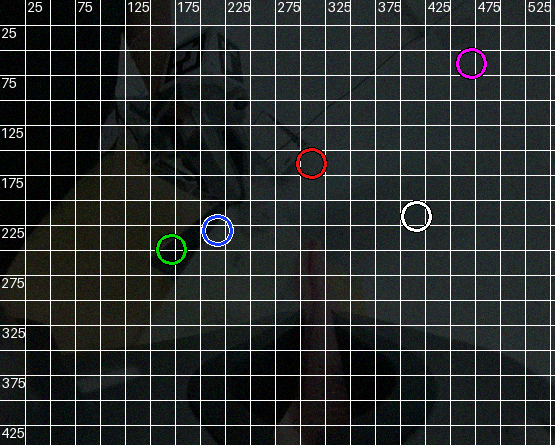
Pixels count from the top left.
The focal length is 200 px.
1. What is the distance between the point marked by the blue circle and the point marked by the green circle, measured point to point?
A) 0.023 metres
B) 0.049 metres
B)
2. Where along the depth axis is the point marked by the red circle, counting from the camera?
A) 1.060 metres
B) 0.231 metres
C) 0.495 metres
A)
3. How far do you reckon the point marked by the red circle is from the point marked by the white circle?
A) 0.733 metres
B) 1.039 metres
A)
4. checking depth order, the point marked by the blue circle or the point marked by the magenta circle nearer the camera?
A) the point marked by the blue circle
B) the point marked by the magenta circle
A)
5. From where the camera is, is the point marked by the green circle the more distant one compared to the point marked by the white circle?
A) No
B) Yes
A)
